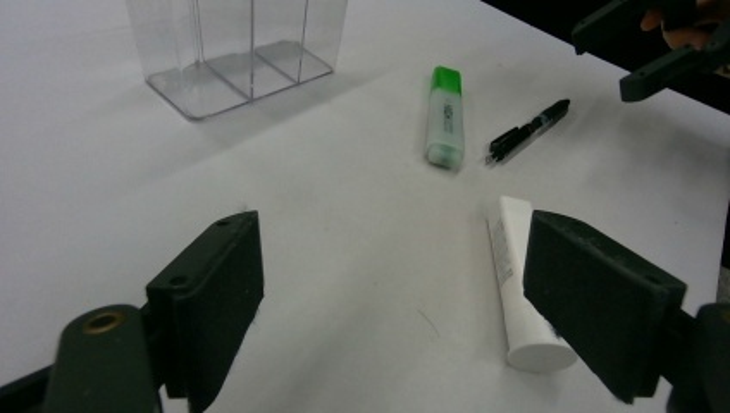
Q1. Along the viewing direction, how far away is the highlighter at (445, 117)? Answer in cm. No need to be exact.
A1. 26 centimeters

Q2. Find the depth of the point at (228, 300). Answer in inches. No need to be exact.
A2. 3 inches

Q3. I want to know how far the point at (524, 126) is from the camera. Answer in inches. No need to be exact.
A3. 11 inches

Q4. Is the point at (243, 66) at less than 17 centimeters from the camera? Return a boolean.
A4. False

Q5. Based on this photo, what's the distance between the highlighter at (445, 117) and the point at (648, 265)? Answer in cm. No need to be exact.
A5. 21 centimeters

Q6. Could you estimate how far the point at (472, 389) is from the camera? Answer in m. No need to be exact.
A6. 0.15 meters

